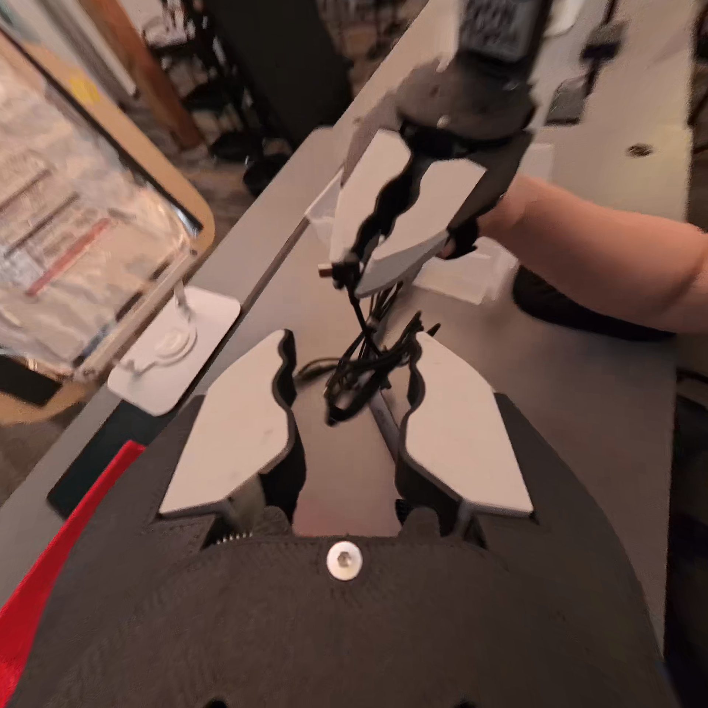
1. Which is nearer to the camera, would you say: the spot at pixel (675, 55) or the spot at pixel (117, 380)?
the spot at pixel (117, 380)
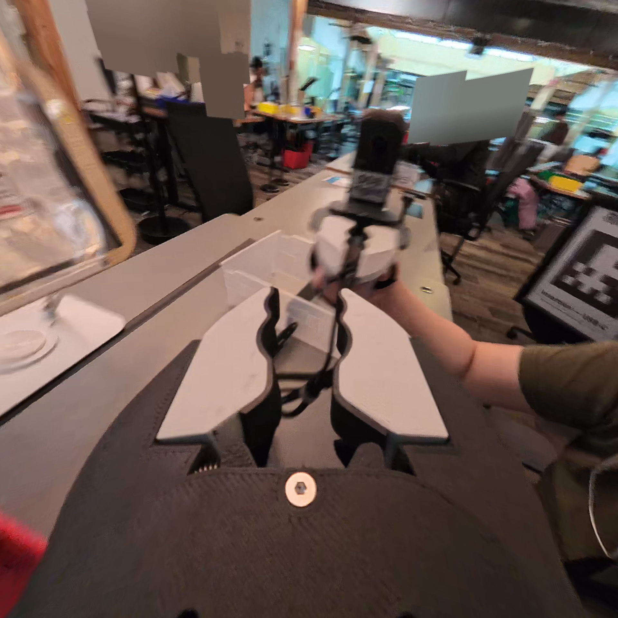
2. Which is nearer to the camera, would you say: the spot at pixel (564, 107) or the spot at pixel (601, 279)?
the spot at pixel (601, 279)
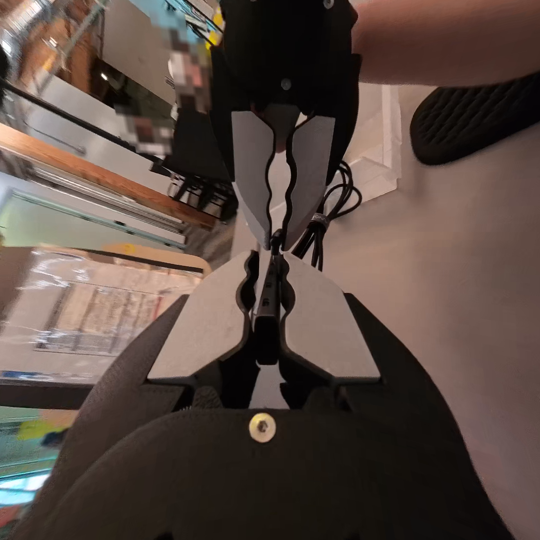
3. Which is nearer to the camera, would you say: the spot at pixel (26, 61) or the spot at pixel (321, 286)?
the spot at pixel (321, 286)
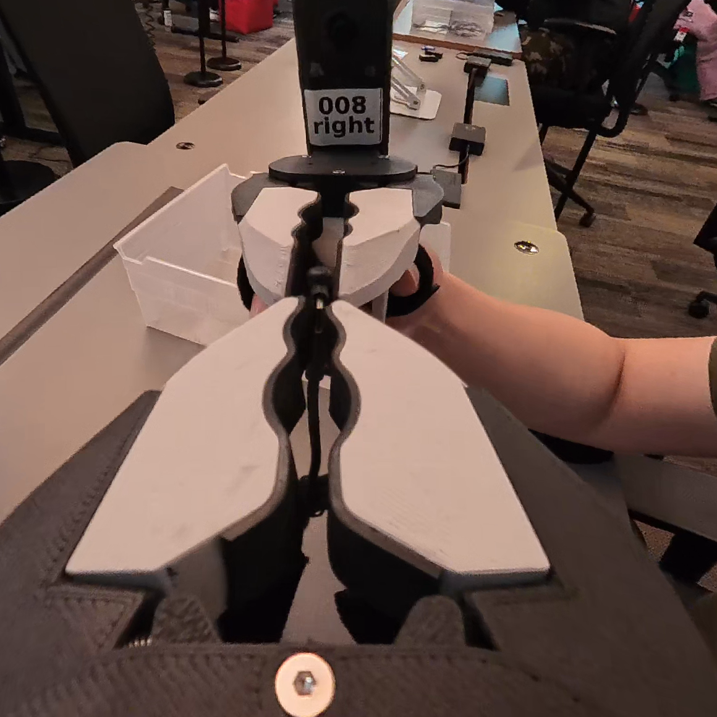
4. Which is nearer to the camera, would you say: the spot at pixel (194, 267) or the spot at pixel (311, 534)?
the spot at pixel (311, 534)
